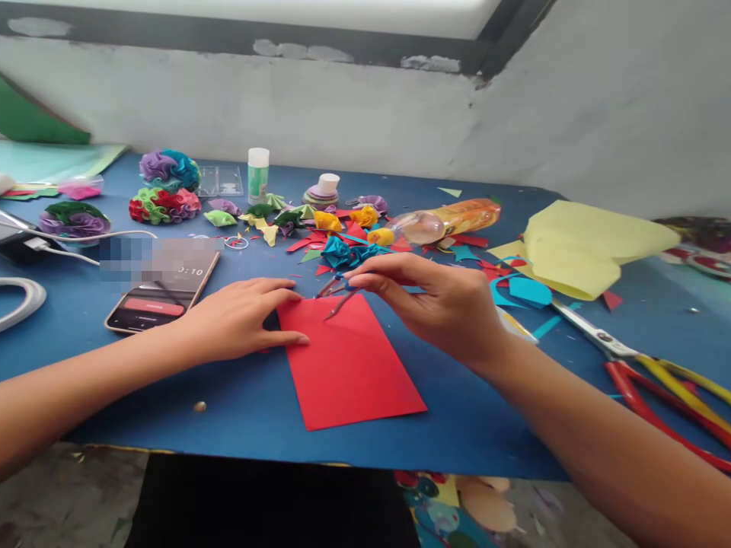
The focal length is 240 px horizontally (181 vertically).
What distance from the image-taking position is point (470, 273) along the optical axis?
0.609 feet

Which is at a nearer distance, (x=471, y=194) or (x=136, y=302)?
(x=136, y=302)

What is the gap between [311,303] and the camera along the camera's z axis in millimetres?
275

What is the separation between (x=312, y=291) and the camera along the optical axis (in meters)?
0.289

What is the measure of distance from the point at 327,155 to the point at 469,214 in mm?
326

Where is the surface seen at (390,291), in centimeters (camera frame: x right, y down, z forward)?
(1.5, 1.6, 19.0)

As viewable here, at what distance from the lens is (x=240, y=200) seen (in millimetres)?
369

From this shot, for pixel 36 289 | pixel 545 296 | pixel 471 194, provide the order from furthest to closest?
1. pixel 471 194
2. pixel 545 296
3. pixel 36 289

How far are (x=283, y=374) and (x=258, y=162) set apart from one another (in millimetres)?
347

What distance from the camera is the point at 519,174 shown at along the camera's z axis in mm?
673

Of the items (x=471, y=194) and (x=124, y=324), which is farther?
(x=471, y=194)

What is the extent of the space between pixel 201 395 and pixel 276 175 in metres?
0.572

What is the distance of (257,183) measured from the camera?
324 millimetres

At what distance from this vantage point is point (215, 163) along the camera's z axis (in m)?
0.411

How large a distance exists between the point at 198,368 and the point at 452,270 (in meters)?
0.230

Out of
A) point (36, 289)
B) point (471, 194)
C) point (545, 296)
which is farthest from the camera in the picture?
point (471, 194)

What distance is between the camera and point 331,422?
20.0cm

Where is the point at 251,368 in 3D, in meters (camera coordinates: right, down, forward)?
(-0.101, 0.118, 0.204)

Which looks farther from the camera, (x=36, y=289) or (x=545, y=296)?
(x=545, y=296)

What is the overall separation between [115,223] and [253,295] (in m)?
0.276

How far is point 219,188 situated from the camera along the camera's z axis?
14.30 inches

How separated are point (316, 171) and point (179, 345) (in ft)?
1.896

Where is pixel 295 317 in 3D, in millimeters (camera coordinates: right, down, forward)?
(-73, 63, 253)
